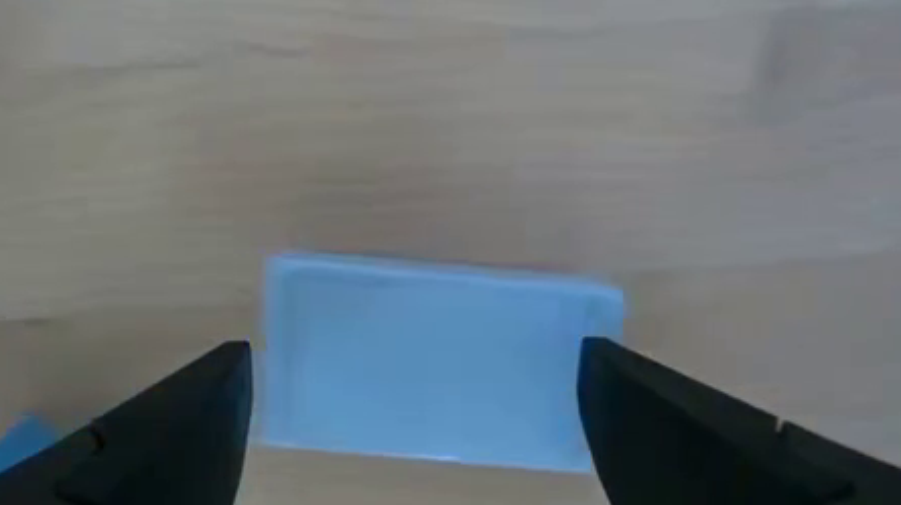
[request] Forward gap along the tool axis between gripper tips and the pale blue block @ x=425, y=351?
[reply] Around 0.5 inches forward.
